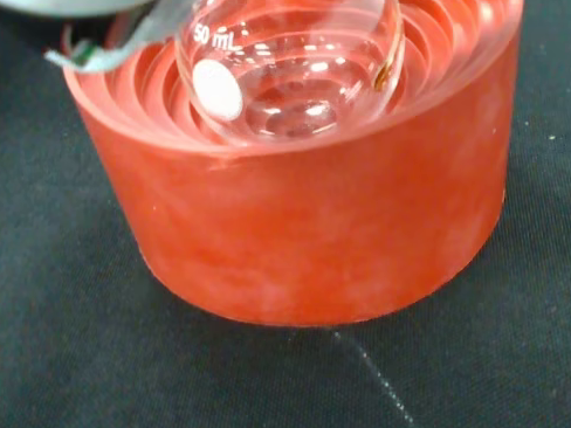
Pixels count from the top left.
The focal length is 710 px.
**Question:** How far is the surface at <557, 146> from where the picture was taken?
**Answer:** 179 millimeters

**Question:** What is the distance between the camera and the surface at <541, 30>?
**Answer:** 215 millimeters

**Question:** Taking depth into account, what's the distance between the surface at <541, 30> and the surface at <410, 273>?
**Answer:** 110 millimeters

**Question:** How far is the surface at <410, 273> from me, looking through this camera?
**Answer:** 145 millimeters

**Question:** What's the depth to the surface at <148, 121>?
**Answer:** 145 millimeters

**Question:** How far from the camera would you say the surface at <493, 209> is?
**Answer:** 158 millimeters

